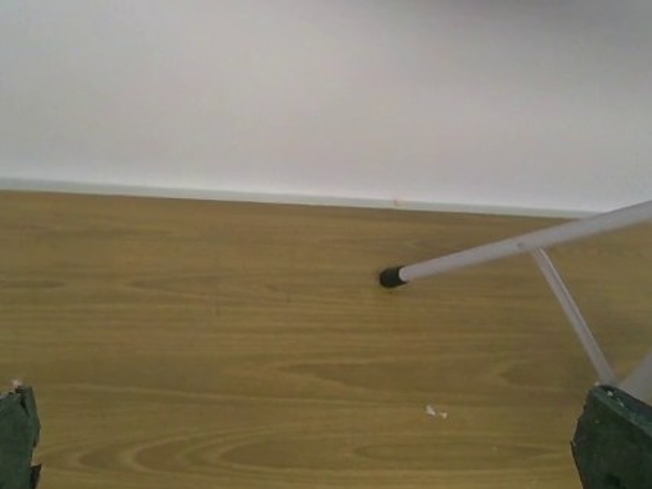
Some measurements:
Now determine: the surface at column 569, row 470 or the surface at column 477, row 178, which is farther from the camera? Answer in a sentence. The surface at column 477, row 178 is deeper.
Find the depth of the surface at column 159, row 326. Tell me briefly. About 18.8 inches from the camera.
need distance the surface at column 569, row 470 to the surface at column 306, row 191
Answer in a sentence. My estimate is 14.9 inches.
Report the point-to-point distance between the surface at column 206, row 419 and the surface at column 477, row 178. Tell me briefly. Around 16.9 inches.
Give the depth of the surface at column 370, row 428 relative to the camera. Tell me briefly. Maybe 17.7 inches.
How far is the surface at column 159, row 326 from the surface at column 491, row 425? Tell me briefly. About 11.1 inches apart.
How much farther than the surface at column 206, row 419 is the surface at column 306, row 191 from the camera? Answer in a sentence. The gap is 9.4 inches.
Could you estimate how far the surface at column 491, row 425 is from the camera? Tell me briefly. About 18.6 inches from the camera.
